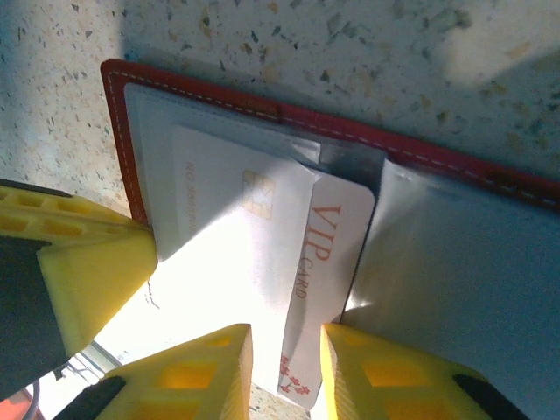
To be in line with the pinkish-white VIP card located at <337, 253>, the fingertips should slide 1 cm to the right.
Straight-line range from the fingertips to the white chip card located at <227, 227>: 3 cm.
